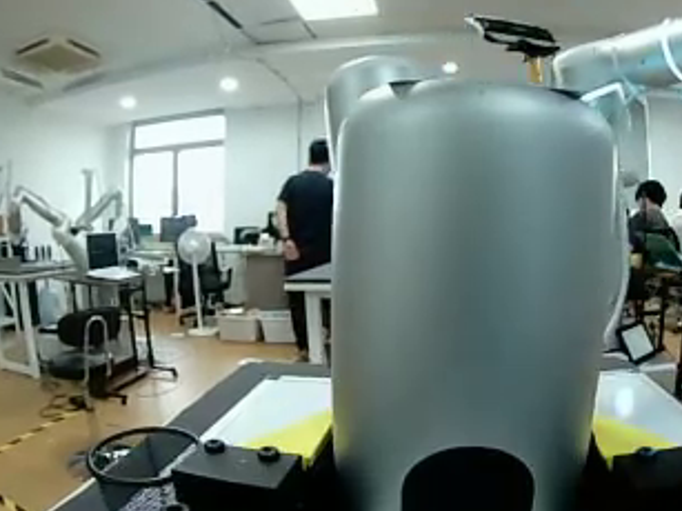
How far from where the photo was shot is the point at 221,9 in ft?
10.565

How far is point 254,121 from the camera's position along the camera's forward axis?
5725mm

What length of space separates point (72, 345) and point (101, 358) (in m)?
0.150

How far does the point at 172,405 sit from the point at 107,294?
3.674 ft

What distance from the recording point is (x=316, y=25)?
3.645m

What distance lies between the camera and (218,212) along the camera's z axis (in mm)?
5901

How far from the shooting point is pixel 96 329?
5.535 feet

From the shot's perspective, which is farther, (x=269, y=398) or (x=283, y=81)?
(x=283, y=81)

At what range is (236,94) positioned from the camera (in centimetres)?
529.5

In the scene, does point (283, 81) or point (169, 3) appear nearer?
point (169, 3)

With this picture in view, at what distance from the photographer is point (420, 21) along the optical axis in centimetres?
349.7

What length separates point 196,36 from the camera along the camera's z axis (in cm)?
370.3

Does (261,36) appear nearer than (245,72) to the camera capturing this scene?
Yes

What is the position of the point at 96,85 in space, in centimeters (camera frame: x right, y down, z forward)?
(-269.8, -170.3, 427.6)

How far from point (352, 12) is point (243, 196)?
301.8 centimetres

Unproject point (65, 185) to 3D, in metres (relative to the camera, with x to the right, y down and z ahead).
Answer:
(-3.773, -0.868, 5.482)

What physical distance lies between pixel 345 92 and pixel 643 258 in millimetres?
2499

